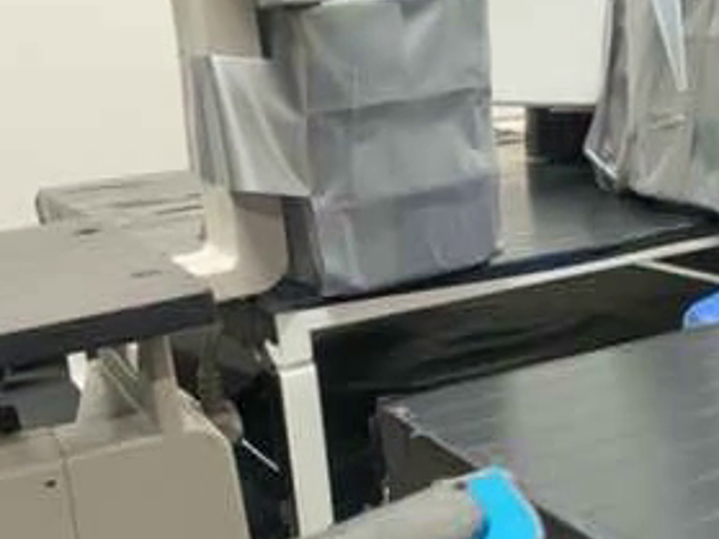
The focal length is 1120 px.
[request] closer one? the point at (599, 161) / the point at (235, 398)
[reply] The point at (235, 398)
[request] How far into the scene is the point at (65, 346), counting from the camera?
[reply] 13.8 inches
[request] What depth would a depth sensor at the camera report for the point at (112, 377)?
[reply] 18.2 inches
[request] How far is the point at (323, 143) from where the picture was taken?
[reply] 17.0 inches
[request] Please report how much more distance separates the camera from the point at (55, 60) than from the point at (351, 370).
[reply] 24.0 inches
